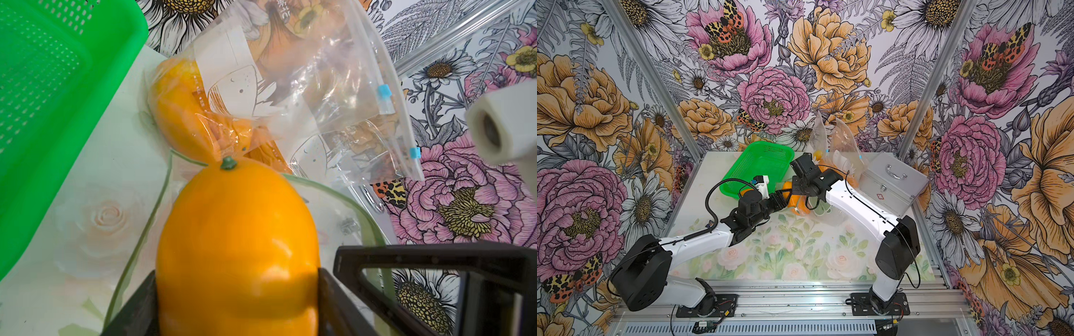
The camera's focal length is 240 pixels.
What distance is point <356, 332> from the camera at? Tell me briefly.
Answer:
The camera is 71 millimetres from point <356, 332>.
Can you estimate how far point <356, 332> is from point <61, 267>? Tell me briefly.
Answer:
I get 253 millimetres.
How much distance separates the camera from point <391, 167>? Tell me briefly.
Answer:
About 386 millimetres.
